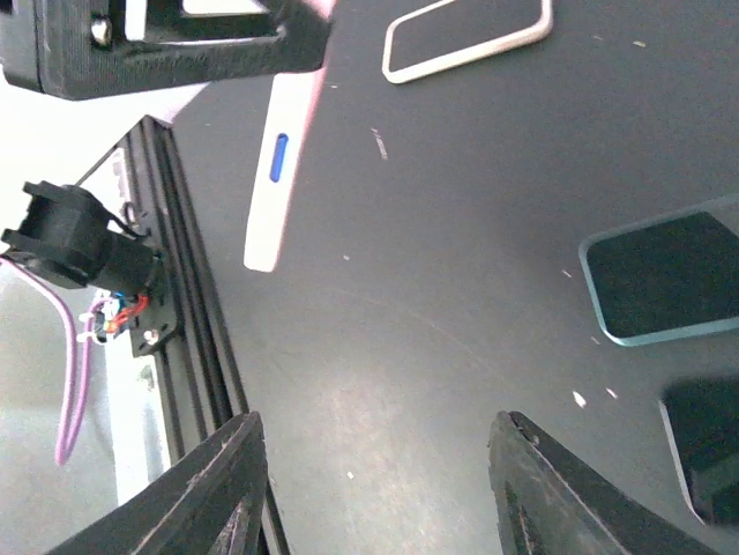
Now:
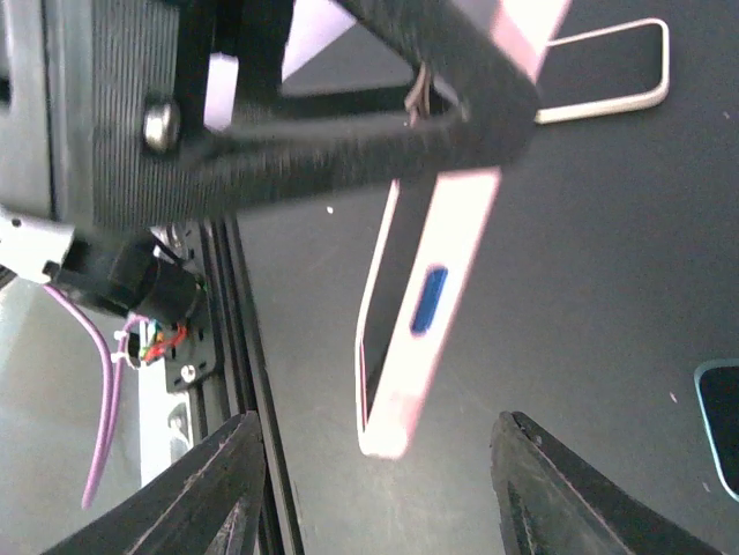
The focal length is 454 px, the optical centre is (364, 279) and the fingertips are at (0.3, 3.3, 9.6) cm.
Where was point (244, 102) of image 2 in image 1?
[151, 25]
